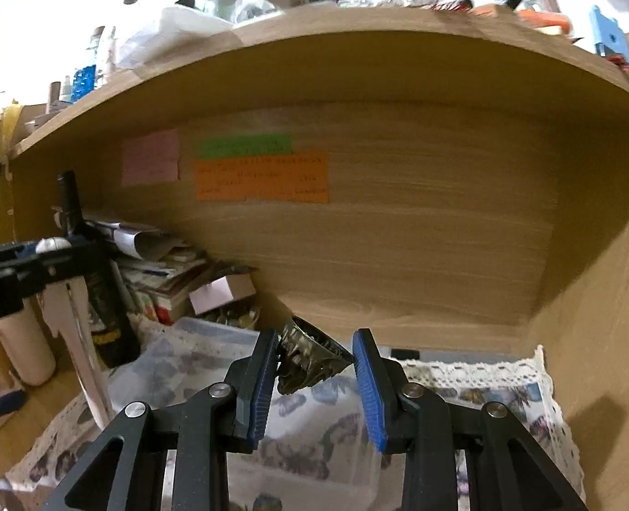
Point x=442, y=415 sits 2.4 in from the camera.
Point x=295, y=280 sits 16.3 in from the camera.
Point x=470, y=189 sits 12.1 in from the camera.
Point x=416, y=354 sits 13.9 in from the camera.
